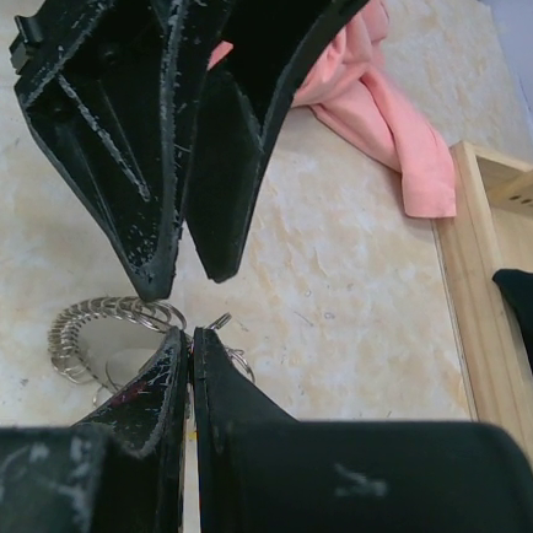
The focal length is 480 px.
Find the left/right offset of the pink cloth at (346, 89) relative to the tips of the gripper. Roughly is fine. Right 0.13 m.
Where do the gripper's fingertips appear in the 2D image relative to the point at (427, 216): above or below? Below.
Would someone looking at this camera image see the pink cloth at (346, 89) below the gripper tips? No.
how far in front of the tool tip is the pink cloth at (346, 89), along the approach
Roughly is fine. 0.32 m.
